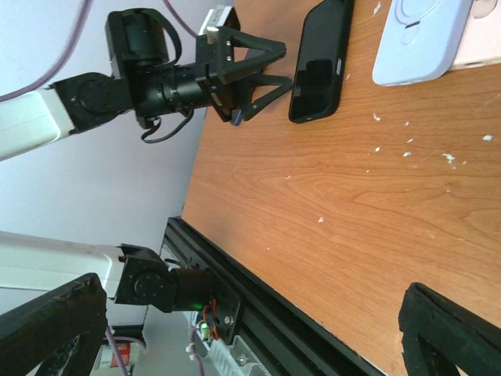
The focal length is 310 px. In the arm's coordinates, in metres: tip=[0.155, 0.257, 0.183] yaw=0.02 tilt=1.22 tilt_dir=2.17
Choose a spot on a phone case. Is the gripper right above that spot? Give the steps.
Phone case: at (423, 29)
Going straight down, the gripper lands: right of the picture
Offset right in the picture ≈ 0.017 m, ignoring height (the point only appears left of the landing spot because of the viewpoint)
Offset up in the picture ≈ 0.203 m
Picture right, in the arm's axes = (cos(yaw), sin(yaw)) = (cos(0.02), sin(0.02)) = (1.000, 0.020)
Picture up, in the arm's axes = (-sin(yaw), cos(yaw)) = (-0.020, 1.000)
Move = offset right · picture right + offset up · picture up = 0.017 · (1.000, 0.020) + 0.203 · (-0.020, 1.000) = (0.013, 0.203) m
New position = tip + move = (0.155, 0.257) + (0.013, 0.203) = (0.168, 0.460) m
Distance to move = √(0.013² + 0.203²) = 0.203 m
Lined up (within 0.02 m)? 0.203 ≥ 0.02, so no
